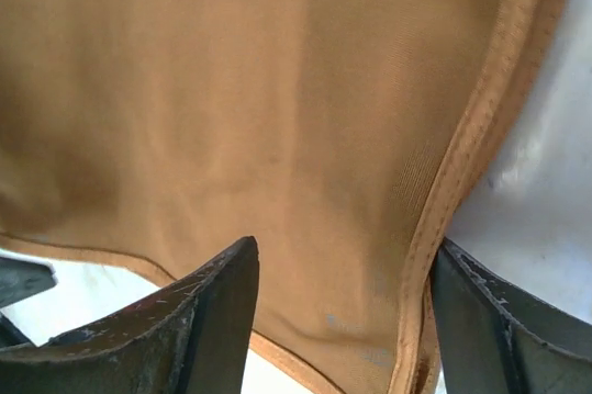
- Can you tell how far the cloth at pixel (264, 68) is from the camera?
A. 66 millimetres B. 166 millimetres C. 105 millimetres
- B. 166 millimetres
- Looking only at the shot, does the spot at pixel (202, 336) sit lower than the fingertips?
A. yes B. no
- A. yes
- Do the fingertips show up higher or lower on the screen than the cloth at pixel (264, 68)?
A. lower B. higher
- A. lower
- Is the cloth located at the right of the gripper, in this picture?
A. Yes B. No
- B. No
